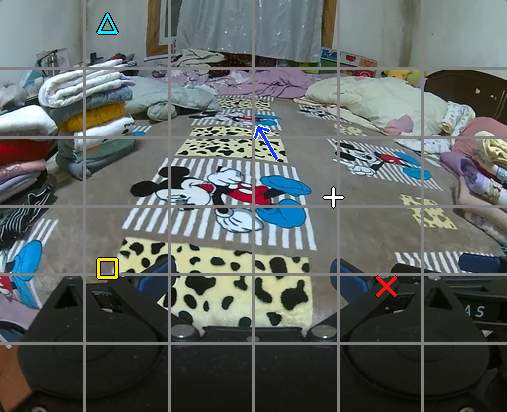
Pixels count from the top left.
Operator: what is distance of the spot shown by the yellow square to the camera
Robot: 0.299 m
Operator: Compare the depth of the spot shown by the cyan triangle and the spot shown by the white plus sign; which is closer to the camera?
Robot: The spot shown by the white plus sign
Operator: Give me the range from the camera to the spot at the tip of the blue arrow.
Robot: 0.838 m
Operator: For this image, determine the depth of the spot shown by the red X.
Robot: 0.078 m
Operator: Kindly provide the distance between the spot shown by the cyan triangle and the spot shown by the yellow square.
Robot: 2.245 m
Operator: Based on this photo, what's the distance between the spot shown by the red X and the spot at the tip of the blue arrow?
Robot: 0.824 m
